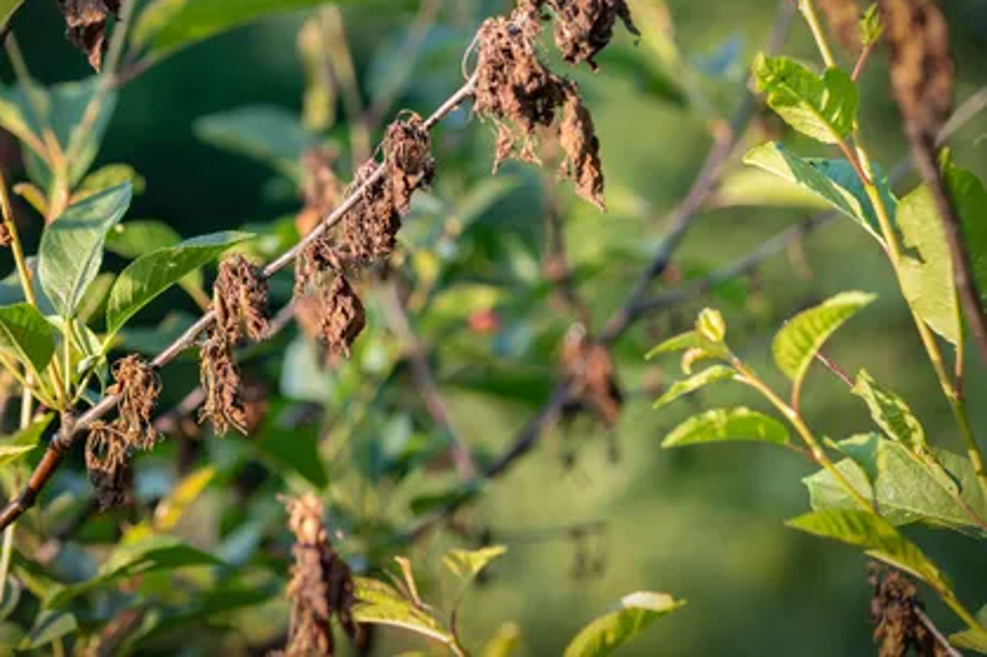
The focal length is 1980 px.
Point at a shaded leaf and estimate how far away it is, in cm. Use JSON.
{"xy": [872, 540], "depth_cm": 58.2}
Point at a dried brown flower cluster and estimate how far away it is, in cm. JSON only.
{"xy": [533, 78], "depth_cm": 60.6}
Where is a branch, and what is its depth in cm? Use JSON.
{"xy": [170, 356], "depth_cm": 62.8}
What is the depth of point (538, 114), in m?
0.615
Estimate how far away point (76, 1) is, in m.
0.633
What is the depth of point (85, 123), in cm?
91.5
